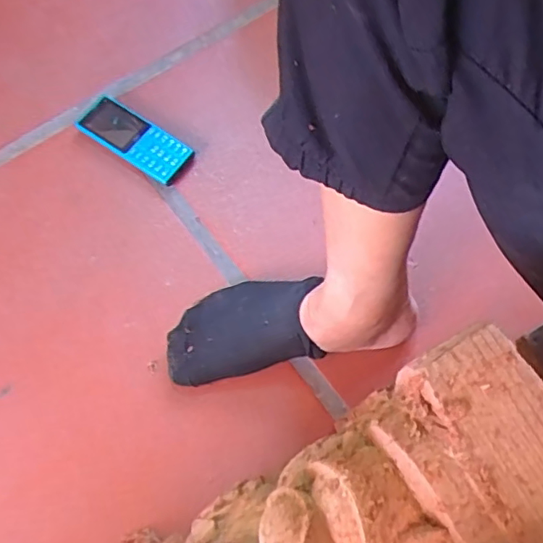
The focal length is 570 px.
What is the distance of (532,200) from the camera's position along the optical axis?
0.875 ft

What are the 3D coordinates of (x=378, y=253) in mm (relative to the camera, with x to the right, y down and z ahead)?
(74, -13, 392)

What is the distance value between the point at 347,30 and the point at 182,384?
371 millimetres

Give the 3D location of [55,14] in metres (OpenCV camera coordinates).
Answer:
(-0.254, -0.303, 0.666)

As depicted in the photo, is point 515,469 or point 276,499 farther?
point 276,499

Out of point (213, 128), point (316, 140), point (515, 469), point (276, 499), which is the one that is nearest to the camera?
point (515, 469)

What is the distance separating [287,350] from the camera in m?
0.504

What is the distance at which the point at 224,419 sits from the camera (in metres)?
0.519

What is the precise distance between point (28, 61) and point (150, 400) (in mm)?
431

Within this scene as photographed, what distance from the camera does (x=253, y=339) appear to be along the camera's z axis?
0.502 metres

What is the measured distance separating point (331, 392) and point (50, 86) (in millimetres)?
495

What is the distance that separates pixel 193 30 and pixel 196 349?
1.621 feet

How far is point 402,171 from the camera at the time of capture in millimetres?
290

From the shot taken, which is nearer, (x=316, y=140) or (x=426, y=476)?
(x=426, y=476)

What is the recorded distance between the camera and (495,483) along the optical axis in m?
0.223

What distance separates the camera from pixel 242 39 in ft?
2.251

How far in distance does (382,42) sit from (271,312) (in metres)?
0.317

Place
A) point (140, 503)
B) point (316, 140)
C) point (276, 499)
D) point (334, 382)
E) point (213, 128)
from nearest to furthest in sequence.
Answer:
point (276, 499)
point (316, 140)
point (140, 503)
point (334, 382)
point (213, 128)

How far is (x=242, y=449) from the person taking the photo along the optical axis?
20.25 inches

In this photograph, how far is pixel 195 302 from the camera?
1.824ft

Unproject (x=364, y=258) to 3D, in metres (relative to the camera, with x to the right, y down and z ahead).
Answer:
(0.065, -0.009, 0.399)

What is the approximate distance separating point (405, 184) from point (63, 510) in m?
0.403
